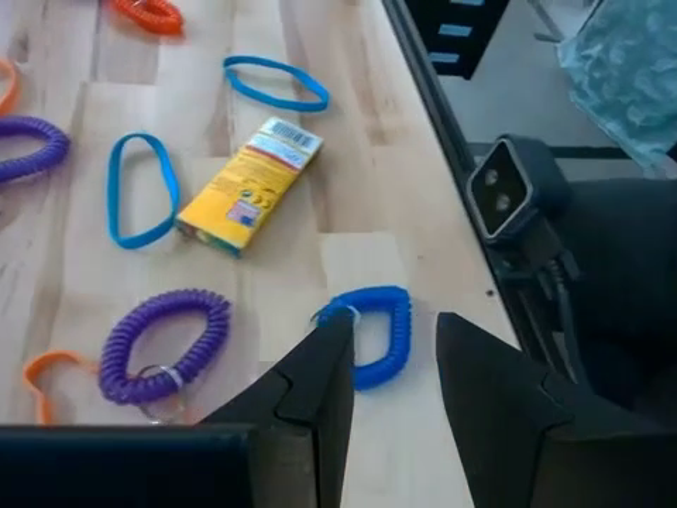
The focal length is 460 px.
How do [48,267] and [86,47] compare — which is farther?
[86,47]

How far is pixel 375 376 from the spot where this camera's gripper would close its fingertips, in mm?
98

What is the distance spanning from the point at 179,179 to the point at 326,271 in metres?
0.097

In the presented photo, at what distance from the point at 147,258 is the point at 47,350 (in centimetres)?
5.7

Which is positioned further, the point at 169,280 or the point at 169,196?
the point at 169,196

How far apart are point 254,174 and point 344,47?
169mm

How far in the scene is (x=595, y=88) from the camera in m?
1.958

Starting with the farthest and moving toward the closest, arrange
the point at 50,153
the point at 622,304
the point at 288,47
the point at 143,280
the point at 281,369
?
the point at 622,304 > the point at 288,47 > the point at 50,153 > the point at 143,280 > the point at 281,369

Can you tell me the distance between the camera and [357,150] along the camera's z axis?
0.293 meters

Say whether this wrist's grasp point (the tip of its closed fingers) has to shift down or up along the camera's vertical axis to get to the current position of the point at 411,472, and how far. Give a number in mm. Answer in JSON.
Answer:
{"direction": "down", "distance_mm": 71}

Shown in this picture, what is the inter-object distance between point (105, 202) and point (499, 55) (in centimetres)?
228.1

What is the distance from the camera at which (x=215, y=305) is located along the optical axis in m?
0.207

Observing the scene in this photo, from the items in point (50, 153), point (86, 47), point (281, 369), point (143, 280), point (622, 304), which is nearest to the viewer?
point (281, 369)

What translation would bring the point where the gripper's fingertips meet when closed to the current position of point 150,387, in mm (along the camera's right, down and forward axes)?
(-86, 31, 67)

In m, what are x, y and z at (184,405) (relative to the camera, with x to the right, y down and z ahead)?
(-0.063, 0.062, 0.188)

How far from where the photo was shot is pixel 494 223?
24.9 cm

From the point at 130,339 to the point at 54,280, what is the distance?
52 millimetres

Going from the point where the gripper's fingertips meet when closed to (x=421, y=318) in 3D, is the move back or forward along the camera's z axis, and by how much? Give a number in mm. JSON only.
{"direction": "forward", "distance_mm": 122}

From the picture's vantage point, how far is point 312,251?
24.3cm

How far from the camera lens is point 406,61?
1.193ft

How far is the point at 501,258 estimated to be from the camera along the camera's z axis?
0.841ft

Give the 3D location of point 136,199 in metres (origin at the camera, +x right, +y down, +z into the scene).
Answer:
(-0.106, -0.028, 0.241)

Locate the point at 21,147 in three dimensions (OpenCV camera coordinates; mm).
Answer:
(-168, -57, 246)

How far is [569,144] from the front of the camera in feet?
6.010

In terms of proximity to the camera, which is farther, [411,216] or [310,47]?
[310,47]

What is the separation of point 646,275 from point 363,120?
44.4 cm

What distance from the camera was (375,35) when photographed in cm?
37.4
